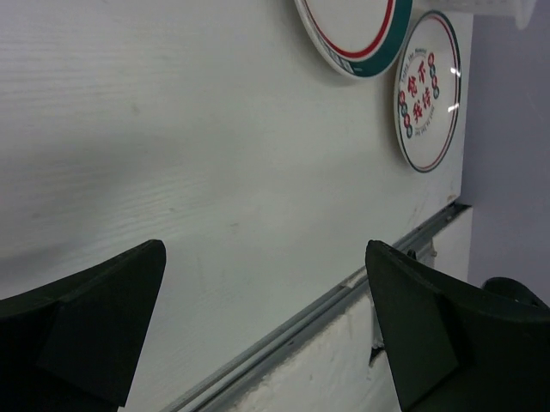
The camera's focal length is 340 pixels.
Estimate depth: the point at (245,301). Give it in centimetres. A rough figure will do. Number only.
28
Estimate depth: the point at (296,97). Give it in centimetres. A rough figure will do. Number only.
28
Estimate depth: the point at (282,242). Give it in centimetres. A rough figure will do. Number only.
30
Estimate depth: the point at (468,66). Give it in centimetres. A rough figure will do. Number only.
56
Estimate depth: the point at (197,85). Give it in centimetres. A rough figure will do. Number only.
22
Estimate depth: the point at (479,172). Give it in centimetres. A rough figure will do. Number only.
64
